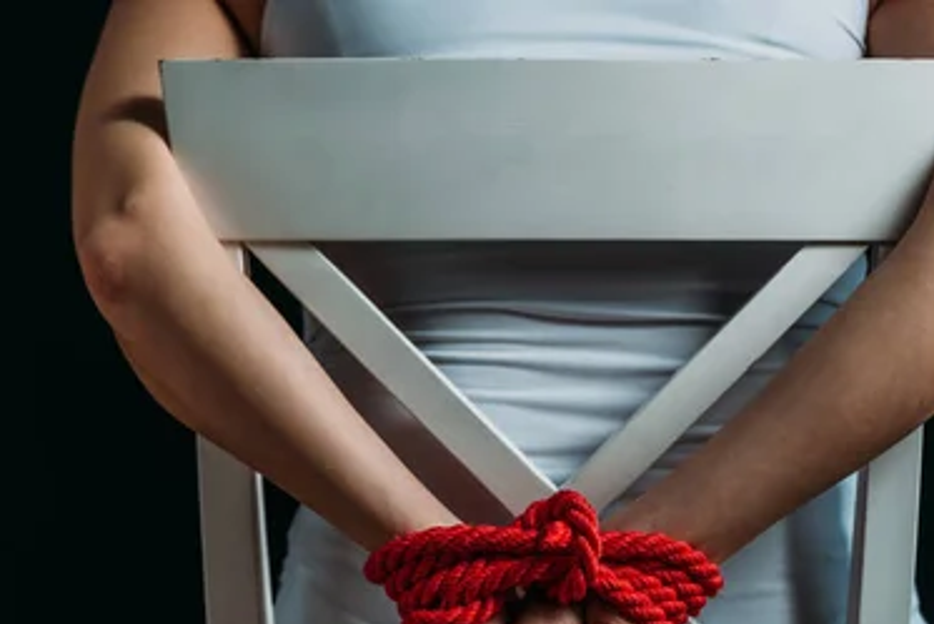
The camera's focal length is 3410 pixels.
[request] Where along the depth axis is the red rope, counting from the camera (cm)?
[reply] 172
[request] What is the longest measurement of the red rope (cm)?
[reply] 18
